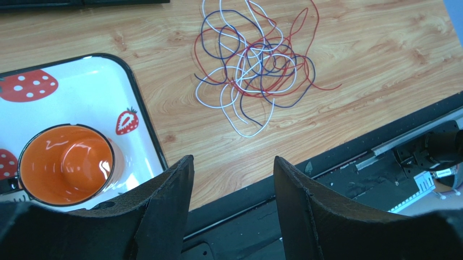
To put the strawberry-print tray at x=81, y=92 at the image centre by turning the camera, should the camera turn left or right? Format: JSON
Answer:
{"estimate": "left"}
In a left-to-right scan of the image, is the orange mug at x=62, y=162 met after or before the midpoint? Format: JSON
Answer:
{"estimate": "before"}
